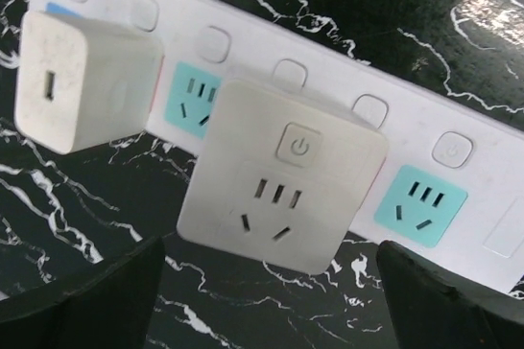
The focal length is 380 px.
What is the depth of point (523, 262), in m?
0.18
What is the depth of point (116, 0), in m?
0.19
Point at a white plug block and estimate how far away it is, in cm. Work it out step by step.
Location: (87, 72)
Endpoints: (74, 150), (95, 20)
Size in pixels = sqrt((95 - 74)^2 + (150 - 20)^2) = 132 px
True size: about 5.7 cm
Distance from the camera = focal length * true size / size in pixels = 380 * 5.7 / 132 = 16.4 cm
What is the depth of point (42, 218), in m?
0.30
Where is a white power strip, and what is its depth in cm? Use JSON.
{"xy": [508, 187], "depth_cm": 16.9}
